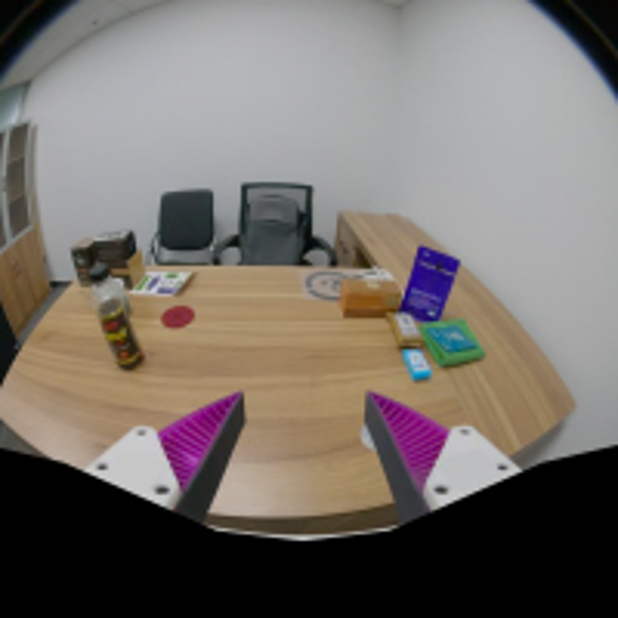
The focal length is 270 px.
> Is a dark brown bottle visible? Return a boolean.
True
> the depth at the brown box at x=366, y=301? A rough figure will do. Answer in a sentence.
Judging by eye, the brown box at x=366, y=301 is 68 centimeters from the camera.
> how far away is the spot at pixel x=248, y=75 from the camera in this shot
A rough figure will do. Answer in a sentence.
In this image, the depth of the spot at pixel x=248, y=75 is roughly 123 centimeters.
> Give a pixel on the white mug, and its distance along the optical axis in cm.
I can't find the white mug in this picture.
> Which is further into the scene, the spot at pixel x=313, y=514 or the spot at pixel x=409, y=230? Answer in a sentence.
Of the spot at pixel x=313, y=514 and the spot at pixel x=409, y=230, the camera is farther from the spot at pixel x=409, y=230.
